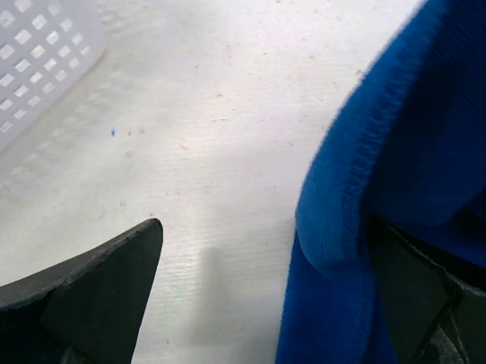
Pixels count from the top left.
Are my finger tips less than 40 centimeters off from the white basket @ (48, 40)? Answer in JSON.
Answer:
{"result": true}
Estimate the left/right move needed to align the gripper with the blue towel @ (453, 125). (in cm) Answer in JSON. Count right as positive.
Answer:
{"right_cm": 5.9}
How far back from the lens is the blue towel @ (453, 125) in cm? Answer in JSON.
Answer:
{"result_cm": 10.4}
